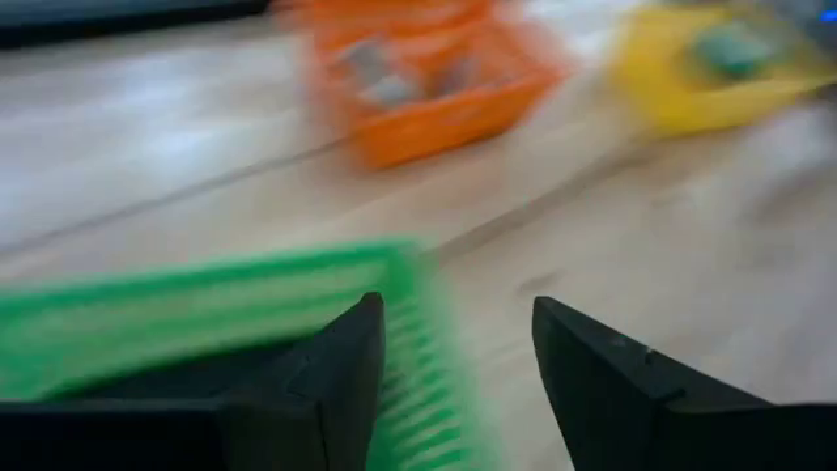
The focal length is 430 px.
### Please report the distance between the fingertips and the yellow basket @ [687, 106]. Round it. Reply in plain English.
0.32 meters from the fingertips.

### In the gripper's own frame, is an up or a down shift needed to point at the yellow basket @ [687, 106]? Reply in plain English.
It's up.

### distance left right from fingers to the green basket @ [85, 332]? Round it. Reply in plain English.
Close to 0.13 meters to the left.

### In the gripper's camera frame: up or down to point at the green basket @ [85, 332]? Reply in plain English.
Down, toward the green basket @ [85, 332].

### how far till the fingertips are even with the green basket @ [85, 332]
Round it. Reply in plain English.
Around 0.03 meters forward.

